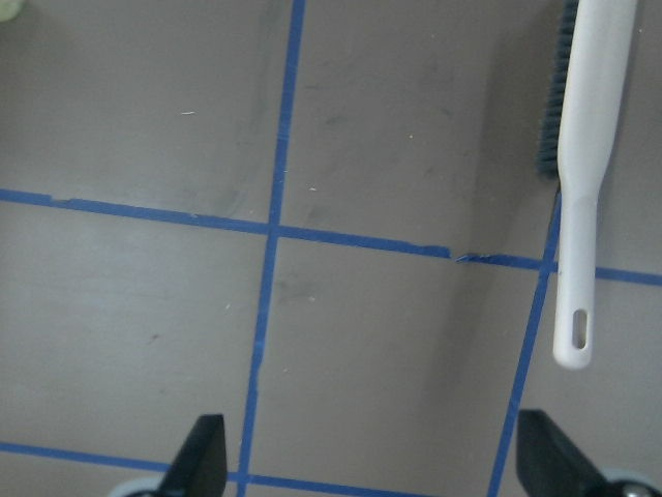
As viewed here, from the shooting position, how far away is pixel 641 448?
44.8cm

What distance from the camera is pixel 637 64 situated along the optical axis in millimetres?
382

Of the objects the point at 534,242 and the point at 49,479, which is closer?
the point at 534,242

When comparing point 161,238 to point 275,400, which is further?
point 275,400

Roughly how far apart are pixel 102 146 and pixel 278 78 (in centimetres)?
15.6

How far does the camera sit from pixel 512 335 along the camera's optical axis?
42.7 centimetres

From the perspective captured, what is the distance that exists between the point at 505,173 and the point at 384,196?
102mm

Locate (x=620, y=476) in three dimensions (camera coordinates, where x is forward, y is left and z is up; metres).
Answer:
(0.454, -0.274, -0.216)

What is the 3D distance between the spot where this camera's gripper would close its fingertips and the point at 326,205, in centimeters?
26.4

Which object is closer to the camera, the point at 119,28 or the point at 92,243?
the point at 119,28

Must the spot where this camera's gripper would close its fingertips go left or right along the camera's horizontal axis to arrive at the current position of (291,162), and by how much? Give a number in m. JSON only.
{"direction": "left", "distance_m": 0.047}

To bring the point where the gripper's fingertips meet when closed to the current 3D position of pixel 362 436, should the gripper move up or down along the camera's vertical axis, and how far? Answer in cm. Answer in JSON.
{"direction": "down", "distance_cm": 11.6}

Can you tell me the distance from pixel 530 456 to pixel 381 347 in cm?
29.7

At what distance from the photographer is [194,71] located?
38.6 cm

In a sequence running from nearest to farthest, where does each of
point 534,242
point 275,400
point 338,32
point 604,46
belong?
point 604,46
point 338,32
point 534,242
point 275,400

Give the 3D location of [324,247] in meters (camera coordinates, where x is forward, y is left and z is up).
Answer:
(0.413, 0.007, 0.002)

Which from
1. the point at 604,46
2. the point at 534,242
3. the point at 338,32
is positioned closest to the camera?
the point at 604,46

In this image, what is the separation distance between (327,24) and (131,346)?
0.32 m

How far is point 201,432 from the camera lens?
13.3 centimetres

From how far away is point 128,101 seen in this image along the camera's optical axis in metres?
0.39

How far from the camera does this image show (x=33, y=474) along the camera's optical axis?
45.8 cm

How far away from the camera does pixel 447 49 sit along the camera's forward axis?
1.250ft

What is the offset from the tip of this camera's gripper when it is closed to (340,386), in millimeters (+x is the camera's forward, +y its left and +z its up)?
(278, 5, -67)

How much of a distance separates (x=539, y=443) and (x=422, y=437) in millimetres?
343

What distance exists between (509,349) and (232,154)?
0.970ft

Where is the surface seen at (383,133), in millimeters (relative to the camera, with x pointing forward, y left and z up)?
(394, -42, 96)

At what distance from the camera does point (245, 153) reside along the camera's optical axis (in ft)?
1.30
